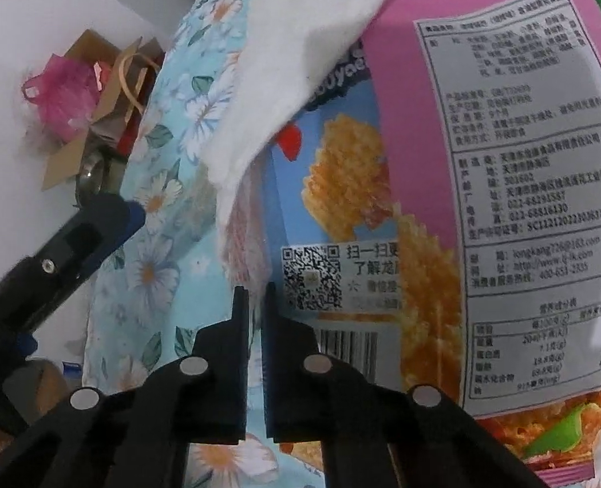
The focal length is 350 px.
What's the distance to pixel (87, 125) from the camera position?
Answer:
0.839 m
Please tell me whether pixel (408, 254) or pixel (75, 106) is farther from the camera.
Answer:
pixel (75, 106)
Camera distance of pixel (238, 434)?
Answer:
0.069 m
